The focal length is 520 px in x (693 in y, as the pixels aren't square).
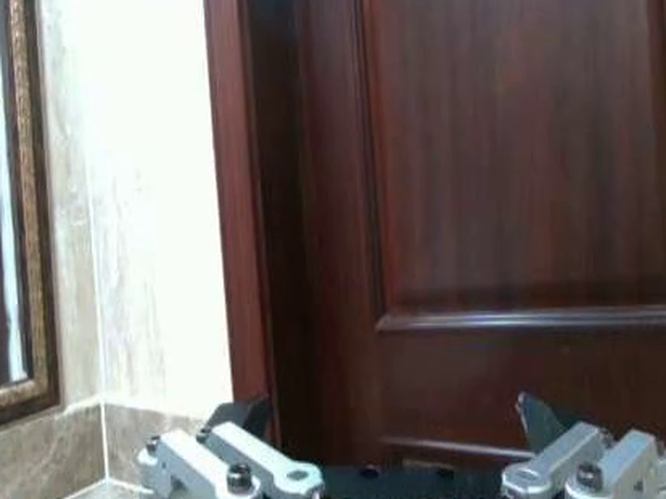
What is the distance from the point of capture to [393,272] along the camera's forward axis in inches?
31.56

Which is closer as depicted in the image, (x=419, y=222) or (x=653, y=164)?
(x=653, y=164)

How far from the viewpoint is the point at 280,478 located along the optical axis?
13.4cm

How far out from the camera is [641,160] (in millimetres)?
593

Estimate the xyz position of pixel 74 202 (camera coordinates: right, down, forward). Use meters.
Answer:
(-0.514, -0.072, 1.078)

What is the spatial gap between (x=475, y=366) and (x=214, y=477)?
644mm

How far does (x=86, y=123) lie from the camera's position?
3.583 feet

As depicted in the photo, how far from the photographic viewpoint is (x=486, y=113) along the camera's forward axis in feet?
2.30

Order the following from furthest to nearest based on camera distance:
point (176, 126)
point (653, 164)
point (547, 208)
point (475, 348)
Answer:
point (176, 126), point (475, 348), point (547, 208), point (653, 164)

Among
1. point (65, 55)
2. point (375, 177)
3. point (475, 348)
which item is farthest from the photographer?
point (65, 55)

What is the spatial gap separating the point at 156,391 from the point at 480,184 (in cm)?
65.3

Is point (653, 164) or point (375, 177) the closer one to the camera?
point (653, 164)

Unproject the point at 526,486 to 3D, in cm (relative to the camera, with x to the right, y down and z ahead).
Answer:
(5.0, 4.5, 13.1)

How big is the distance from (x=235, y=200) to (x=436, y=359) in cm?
35.7

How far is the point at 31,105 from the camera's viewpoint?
98.1cm

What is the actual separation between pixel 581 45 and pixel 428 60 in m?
0.21

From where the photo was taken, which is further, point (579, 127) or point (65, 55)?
point (65, 55)

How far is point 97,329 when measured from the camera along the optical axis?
42.86 inches

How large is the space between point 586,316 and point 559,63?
243 millimetres

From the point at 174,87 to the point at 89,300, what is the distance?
38.8 cm

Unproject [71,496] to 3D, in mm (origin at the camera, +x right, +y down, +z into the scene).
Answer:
(-485, 345, 1011)

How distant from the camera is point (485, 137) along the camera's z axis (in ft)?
2.31

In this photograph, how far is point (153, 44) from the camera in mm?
963
